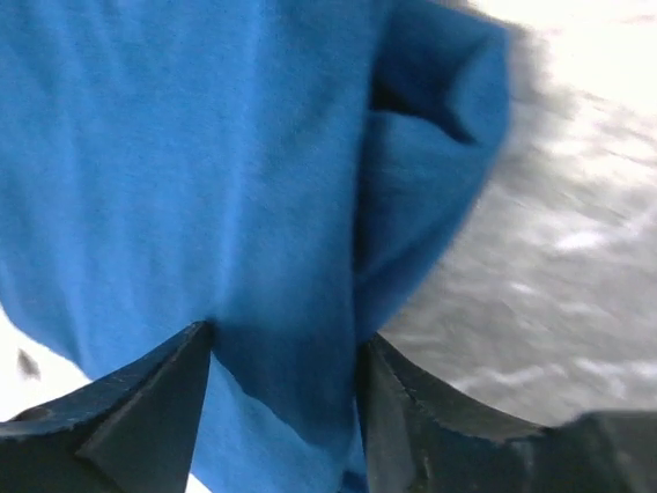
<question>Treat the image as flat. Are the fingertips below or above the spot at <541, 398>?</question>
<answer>above</answer>
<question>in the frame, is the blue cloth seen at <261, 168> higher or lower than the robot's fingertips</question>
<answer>higher</answer>
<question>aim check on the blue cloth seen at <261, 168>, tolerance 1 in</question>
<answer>no</answer>
